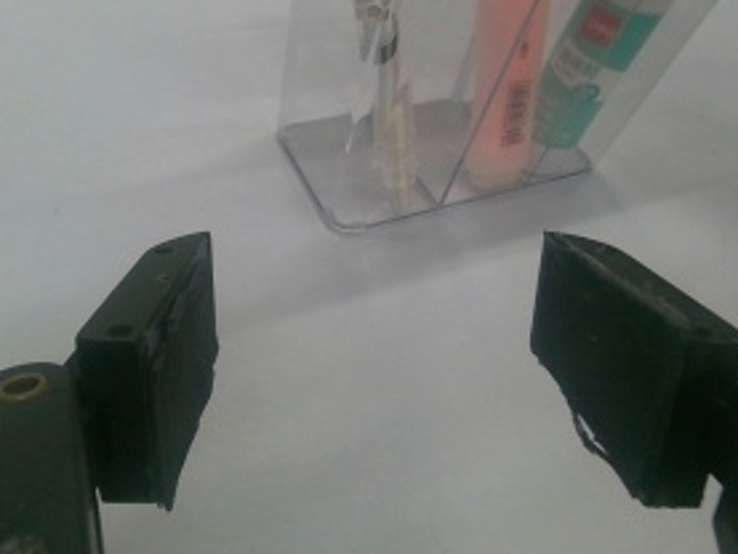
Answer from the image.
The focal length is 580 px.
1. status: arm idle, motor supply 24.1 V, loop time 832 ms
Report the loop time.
832 ms
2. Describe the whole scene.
Two dark gripper jaws reach in from the left and right over a plain white surface. Beyond them stands a transparent divided holder containing a clear pen-like item, an orange-pink tube-shaped item with a barcode, and a green and white item.
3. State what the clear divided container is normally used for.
Holding pens and other stationery
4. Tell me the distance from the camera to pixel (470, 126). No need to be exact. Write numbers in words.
Nineteen centimetres
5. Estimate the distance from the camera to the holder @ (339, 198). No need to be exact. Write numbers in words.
Twenty centimetres
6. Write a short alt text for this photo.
A robot gripper's open black jaws in front of a clear plastic holder with stationery on a white surface.
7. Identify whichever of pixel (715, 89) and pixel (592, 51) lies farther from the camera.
Pixel (715, 89)
